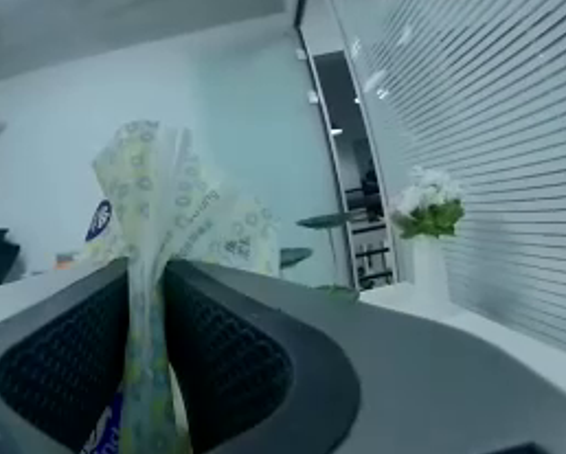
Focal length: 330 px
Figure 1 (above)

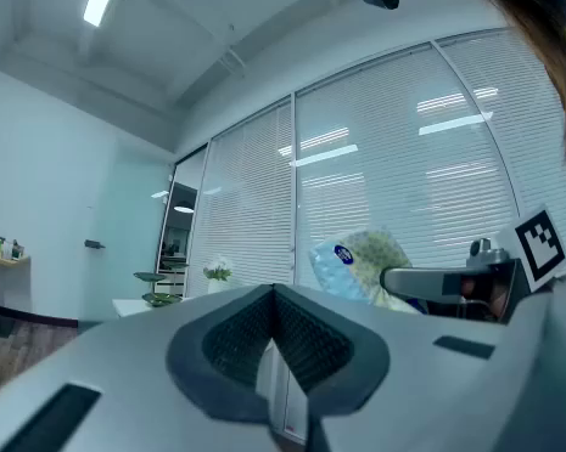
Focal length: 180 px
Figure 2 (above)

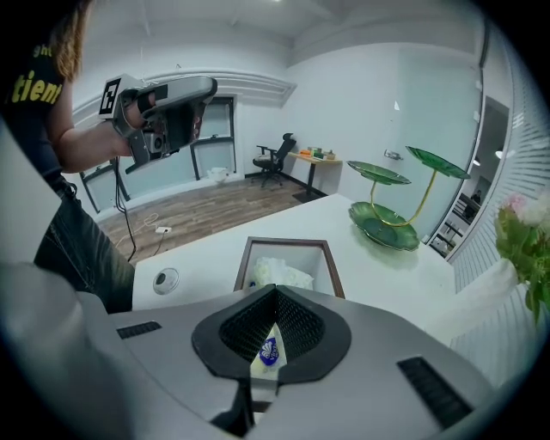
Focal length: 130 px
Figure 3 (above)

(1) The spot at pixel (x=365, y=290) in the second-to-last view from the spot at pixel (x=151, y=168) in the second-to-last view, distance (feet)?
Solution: 9 feet
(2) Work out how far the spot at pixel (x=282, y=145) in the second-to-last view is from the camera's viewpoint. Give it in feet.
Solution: 4 feet
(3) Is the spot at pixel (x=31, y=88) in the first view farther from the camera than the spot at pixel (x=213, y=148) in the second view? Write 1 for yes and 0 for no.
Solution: 1
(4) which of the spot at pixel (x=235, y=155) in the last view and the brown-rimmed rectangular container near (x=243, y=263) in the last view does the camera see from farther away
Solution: the spot at pixel (x=235, y=155) in the last view
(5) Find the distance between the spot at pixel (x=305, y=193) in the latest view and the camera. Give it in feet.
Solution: 8 feet
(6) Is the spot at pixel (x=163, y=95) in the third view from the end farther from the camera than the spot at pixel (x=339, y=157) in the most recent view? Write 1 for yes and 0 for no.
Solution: 1
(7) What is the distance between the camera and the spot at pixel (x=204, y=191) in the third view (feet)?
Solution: 8 feet
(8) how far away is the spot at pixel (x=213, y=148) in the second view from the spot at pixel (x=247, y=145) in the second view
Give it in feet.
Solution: 2 feet
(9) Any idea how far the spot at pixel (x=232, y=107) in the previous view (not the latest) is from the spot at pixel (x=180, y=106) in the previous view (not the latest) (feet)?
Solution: 5 feet
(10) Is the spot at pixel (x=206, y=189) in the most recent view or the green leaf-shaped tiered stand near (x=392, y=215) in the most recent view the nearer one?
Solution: the green leaf-shaped tiered stand near (x=392, y=215) in the most recent view
